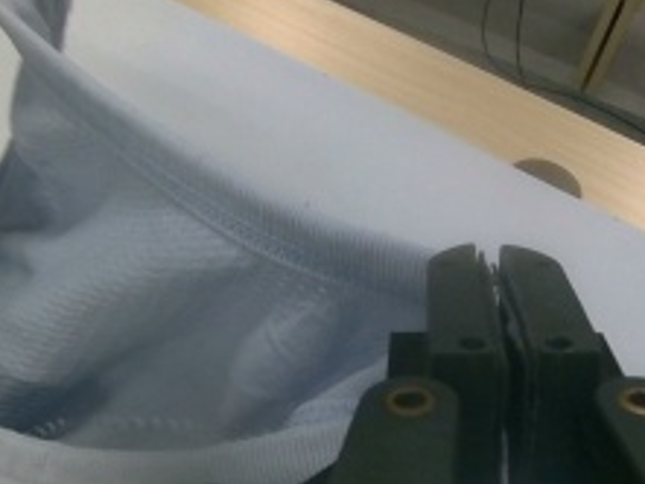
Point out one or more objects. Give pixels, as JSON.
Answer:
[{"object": "shirt", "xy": [135, 304]}]

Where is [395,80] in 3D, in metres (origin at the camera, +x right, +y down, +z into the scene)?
(0.052, -0.114, 0.445)

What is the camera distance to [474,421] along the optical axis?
7.6 centimetres

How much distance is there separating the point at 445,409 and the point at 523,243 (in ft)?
0.93

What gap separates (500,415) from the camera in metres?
0.08

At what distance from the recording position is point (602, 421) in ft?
0.21

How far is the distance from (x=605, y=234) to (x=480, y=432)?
0.30m

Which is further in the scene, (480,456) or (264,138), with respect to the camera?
(264,138)

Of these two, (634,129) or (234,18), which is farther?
(634,129)

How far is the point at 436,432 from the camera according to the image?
0.06 metres

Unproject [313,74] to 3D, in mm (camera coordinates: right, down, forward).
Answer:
(-4, -106, 410)

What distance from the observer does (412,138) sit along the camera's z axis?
0.38 m

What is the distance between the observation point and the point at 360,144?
373mm

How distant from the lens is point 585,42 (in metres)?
1.42

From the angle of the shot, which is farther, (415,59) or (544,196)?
(415,59)

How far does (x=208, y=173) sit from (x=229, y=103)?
240 mm

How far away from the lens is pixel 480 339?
7.9 centimetres

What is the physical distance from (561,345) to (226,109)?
331 mm
